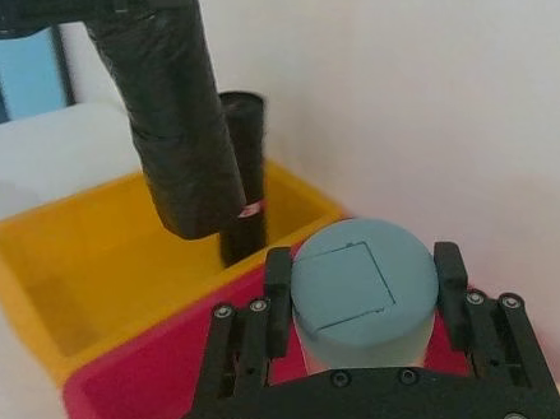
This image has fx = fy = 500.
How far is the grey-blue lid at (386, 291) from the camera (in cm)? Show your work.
Physical size: about 4.6 cm
Edge pixels: (292, 297), (438, 289)
Apparent size = sqrt((438 - 292)^2 + (297 - 289)^2) = 146 px
Depth = focal length * physical size / apparent size = 500 * 4.6 / 146 = 15.8 cm
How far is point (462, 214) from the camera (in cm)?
35.8
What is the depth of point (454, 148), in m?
0.344
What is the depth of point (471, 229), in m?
0.356
